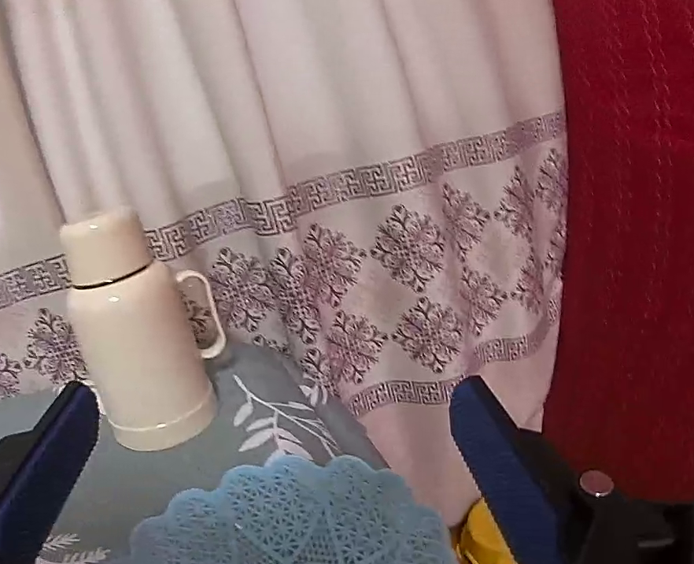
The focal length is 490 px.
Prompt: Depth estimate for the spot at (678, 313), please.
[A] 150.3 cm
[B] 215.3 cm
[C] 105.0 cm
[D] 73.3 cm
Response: [D] 73.3 cm

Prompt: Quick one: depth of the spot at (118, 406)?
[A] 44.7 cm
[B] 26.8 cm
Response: [A] 44.7 cm

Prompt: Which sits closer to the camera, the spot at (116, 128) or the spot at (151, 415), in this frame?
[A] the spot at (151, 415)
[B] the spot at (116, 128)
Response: [A] the spot at (151, 415)

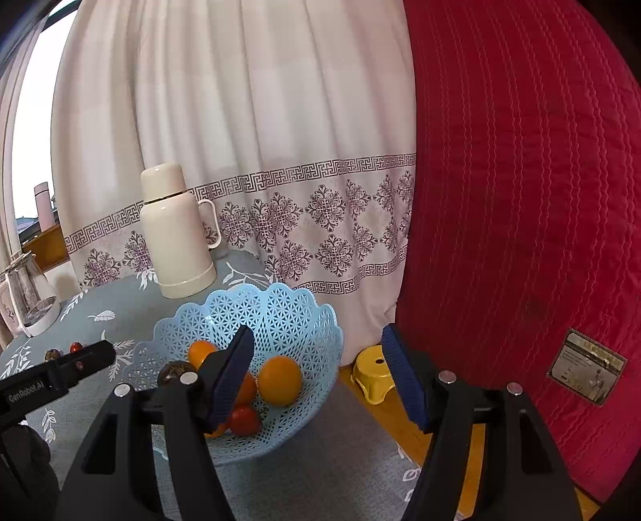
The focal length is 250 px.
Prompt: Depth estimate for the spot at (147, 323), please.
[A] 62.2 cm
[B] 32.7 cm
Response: [B] 32.7 cm

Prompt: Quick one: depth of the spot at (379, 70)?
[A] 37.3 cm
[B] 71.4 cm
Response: [B] 71.4 cm

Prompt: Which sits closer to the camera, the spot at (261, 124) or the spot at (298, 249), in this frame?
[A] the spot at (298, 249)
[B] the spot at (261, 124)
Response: [B] the spot at (261, 124)

